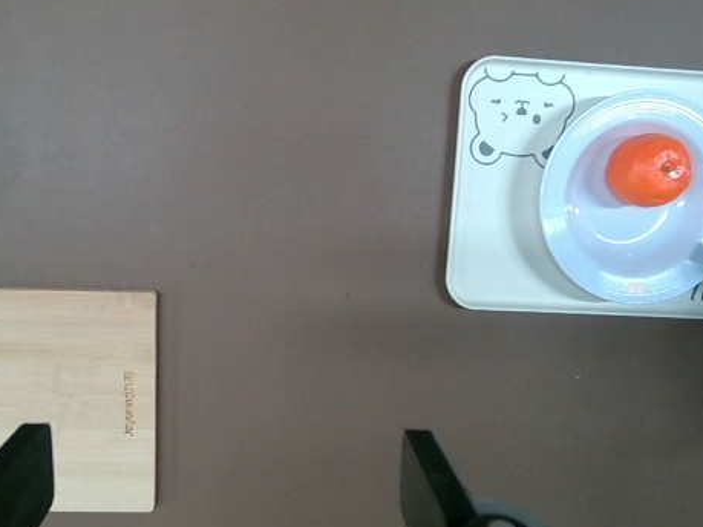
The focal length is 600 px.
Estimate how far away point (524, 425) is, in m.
0.654
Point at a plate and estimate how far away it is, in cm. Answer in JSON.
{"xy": [584, 222], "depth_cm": 63.7}
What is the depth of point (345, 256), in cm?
63.1
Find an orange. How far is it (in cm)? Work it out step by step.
Pixel: (648, 167)
Endpoints: (649, 134), (649, 206)
Size in the image = 206 - 134 = 72 px
True size: about 7.3 cm
Depth = focal length * true size / size in the image = 600 * 7.3 / 72 = 60.8 cm
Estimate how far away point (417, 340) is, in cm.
64.2
